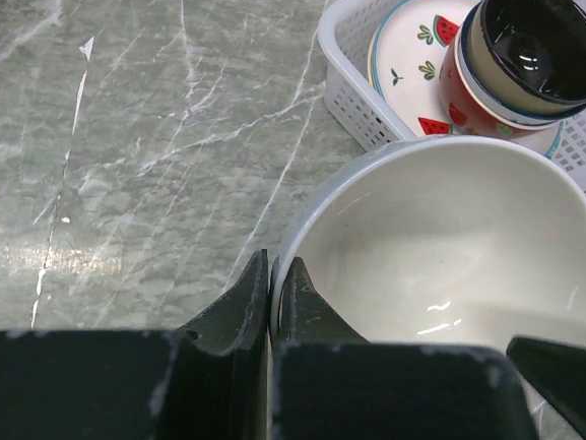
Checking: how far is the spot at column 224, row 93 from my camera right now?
~0.390 m
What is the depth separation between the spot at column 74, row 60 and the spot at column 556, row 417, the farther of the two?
~0.054 m
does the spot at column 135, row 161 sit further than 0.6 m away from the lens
No
